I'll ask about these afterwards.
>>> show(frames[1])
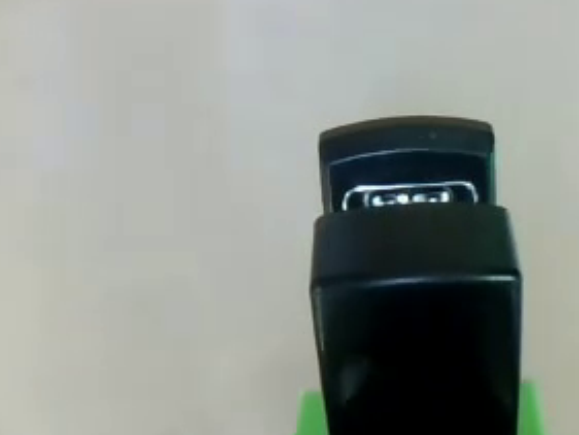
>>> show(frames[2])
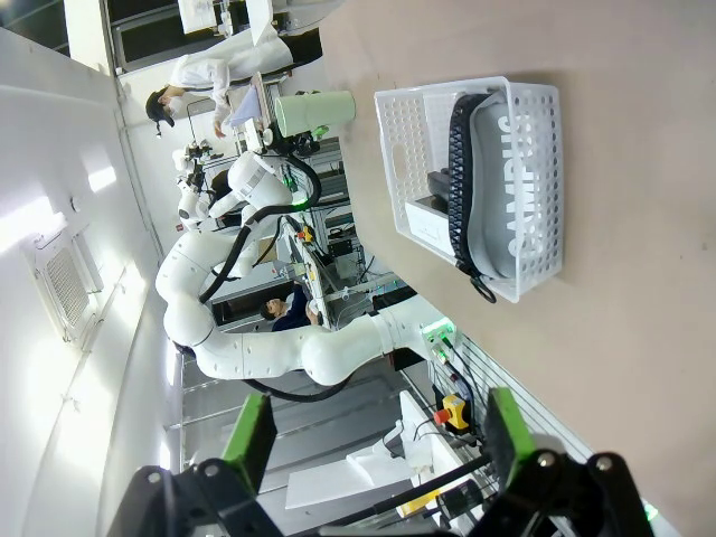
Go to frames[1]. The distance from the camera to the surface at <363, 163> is 126 mm.
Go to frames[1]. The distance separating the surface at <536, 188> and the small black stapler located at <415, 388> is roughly 209 mm.
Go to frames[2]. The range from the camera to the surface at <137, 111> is 4721 mm.
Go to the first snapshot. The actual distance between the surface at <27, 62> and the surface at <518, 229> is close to 217 mm.
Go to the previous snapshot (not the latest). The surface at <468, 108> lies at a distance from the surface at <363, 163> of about 174 mm.
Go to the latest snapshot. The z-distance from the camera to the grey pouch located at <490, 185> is 381 mm.
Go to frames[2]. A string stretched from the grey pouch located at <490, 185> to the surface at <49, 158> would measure 3377 mm.
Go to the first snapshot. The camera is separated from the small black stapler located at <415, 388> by 100 mm.
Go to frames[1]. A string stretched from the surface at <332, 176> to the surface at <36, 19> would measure 221 mm.
